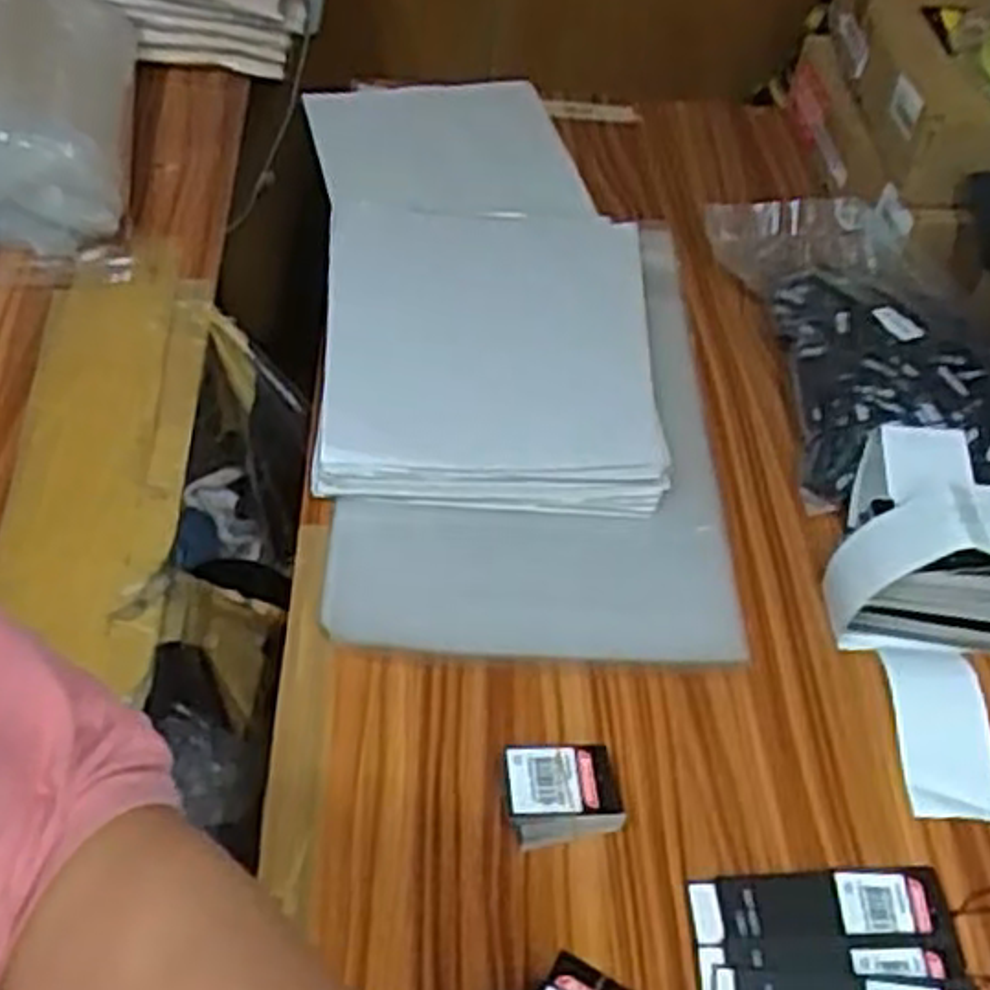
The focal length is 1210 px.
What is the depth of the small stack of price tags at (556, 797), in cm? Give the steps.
Edge pixels: (504, 800), (623, 800)
Actual span: about 5.8 cm
Apparent span = 623 - 504 = 119 px
Depth = focal length * actual span / apparent span = 1210 * 5.8 / 119 = 59.0 cm
